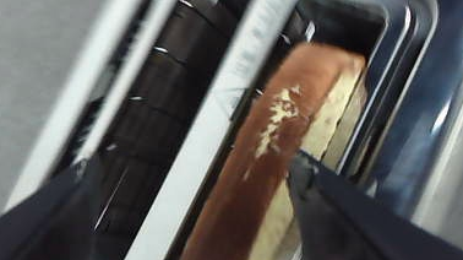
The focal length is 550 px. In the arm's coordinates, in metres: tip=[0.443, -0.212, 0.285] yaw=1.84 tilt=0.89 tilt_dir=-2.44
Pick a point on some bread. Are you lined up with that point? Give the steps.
Bread: at (245, 216)
Going straight down, the gripper lands at: (264, 200)
Error right in the image ≈ -0.006 m
Error up in the image ≈ -0.004 m
Image right, in the arm's axes = (cos(yaw), sin(yaw)) = (cos(1.84), sin(1.84)) = (-0.266, 0.964)
Image up, in the arm's axes = (-sin(yaw), cos(yaw)) = (-0.964, -0.266)
Move = error right * image right + error up * image up = -0.006 * (-0.266, 0.964) + (-0.004) * (-0.964, -0.266) = (0.005, -0.005) m
New position = tip + move = (0.443, -0.212) + (0.005, -0.005) = (0.448, -0.217) m
Length of the move = sqrt(0.005^2 + (-0.005)^2) = 0.007 m
Lined up (within 0.02 m)? 0.007 < 0.02, so yes
